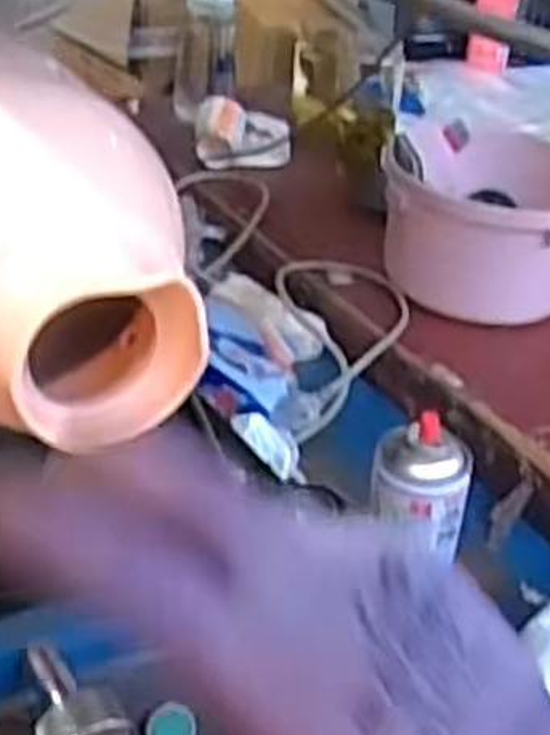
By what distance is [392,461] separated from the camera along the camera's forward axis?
0.707m

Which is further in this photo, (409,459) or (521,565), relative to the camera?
(521,565)

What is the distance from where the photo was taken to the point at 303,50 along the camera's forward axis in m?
1.255

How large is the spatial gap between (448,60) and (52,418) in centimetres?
117.8

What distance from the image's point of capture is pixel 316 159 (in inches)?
50.84

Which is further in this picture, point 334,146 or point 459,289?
point 334,146

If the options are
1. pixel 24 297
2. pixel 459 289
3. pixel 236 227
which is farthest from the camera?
pixel 236 227

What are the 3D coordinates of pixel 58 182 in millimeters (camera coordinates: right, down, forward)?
(-77, -66, 408)

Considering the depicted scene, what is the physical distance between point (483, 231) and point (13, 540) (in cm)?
77.5

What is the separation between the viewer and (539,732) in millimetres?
256

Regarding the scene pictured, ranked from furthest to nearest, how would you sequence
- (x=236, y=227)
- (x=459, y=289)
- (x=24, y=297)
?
(x=236, y=227) > (x=459, y=289) > (x=24, y=297)

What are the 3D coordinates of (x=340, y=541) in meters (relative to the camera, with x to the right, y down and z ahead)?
(0.016, 0.043, 0.279)

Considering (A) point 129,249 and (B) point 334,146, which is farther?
(B) point 334,146

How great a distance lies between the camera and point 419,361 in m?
0.981

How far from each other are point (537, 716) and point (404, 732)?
1.42 inches

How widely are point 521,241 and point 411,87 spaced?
0.478m

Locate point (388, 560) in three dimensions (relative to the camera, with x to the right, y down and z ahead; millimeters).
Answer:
(28, 47, 275)

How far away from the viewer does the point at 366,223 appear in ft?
4.171

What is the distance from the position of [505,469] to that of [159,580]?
68.3cm

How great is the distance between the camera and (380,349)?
39.44 inches

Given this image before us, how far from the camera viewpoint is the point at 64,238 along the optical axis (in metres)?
0.400

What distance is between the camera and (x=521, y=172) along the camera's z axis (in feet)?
3.615

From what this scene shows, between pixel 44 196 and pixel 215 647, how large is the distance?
20.7cm
